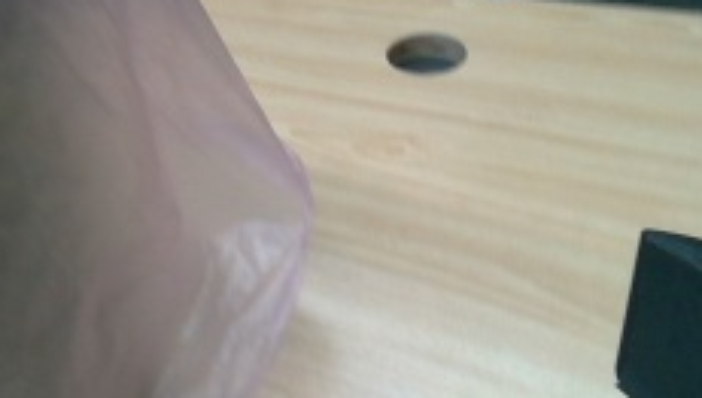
**Question:** I want to know how far the spot at pixel (x=563, y=44) is from the spot at pixel (x=338, y=98). I need it in cm. Roughly is fine.
**Answer:** 14

**Question:** I want to know how far the spot at pixel (x=487, y=171) is from the spot at pixel (x=433, y=335). I need it in cm. Roughly is fine.
**Answer:** 11

**Question:** I want to know how far the spot at pixel (x=557, y=311) is from the spot at pixel (x=457, y=7). I need it in cm. Roughly is fine.
**Answer:** 26

**Question:** At what distance from the camera does the spot at pixel (x=457, y=7) appear in cm? Roughly is fine.
**Answer:** 48

**Question:** For the spot at pixel (x=287, y=10) and the spot at pixel (x=338, y=98), which is farther from the camera?
**Answer:** spot at pixel (x=287, y=10)

